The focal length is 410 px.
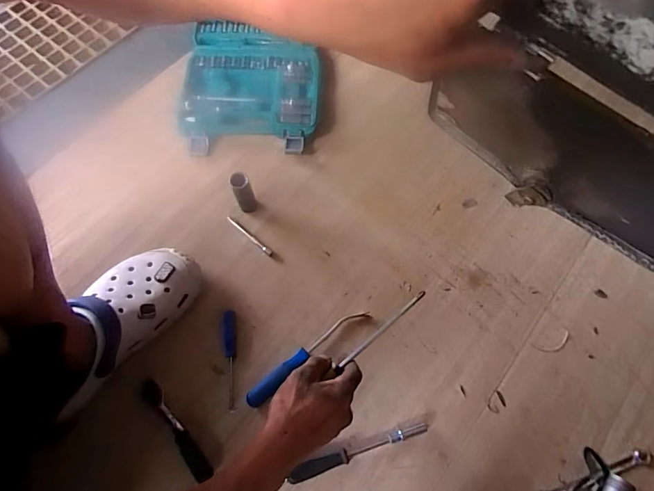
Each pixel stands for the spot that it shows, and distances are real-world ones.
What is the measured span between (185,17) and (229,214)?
391 millimetres

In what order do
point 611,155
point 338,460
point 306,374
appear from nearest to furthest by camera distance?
1. point 611,155
2. point 306,374
3. point 338,460

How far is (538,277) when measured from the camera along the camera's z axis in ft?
1.976

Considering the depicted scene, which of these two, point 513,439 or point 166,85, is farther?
point 166,85

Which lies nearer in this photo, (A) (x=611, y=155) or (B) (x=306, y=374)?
(A) (x=611, y=155)

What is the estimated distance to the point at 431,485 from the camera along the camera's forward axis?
1.630ft

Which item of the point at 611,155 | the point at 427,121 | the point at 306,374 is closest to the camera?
the point at 611,155

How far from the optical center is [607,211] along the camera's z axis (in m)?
0.308

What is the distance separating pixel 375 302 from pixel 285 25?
0.422 m

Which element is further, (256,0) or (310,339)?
(310,339)

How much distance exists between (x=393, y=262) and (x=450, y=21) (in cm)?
42.9

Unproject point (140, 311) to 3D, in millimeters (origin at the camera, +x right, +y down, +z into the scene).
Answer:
(-240, 85, 523)

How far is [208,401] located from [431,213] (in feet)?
1.403

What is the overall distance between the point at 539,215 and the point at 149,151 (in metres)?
0.644

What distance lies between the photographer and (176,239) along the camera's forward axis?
642 mm

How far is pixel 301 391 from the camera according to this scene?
1.347ft

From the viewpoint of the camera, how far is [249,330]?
577 mm

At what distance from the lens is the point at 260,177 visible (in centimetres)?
67.2

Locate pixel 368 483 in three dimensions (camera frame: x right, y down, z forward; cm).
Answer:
(5.0, 28.7, 49.3)

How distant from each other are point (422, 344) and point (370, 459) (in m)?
0.162

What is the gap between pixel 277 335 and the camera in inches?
22.73

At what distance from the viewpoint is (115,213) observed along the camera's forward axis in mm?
659

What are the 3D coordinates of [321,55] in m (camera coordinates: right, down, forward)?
(-0.010, -0.350, 0.750)
